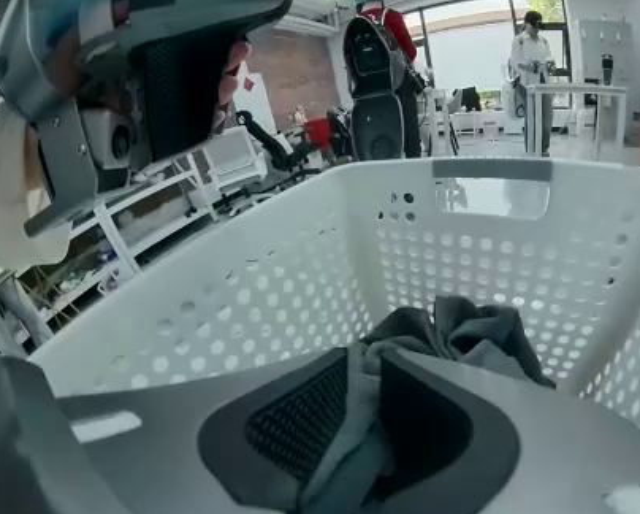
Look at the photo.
Operator: What is the distance between the camera and the spot at pixel (284, 67)? Round it.
Robot: 11 feet
Operator: Depth estimate for the spot at pixel (441, 80), please. Round it.
Robot: 11 feet
Operator: Estimate the camera's range to the spot at pixel (480, 43). Round it.
Robot: 8 feet
Operator: Give me the range from the camera to the spot at pixel (241, 72). Round it.
Robot: 8 feet
Operator: Give the depth of the spot at pixel (270, 178) relative to the camera. Round it.
Robot: 10 feet
Operator: Estimate the camera's range to the spot at pixel (491, 130). Round it.
Robot: 10 feet
Operator: The spot at pixel (311, 102) is less than 29 feet from camera, true? Yes or no?
Robot: yes
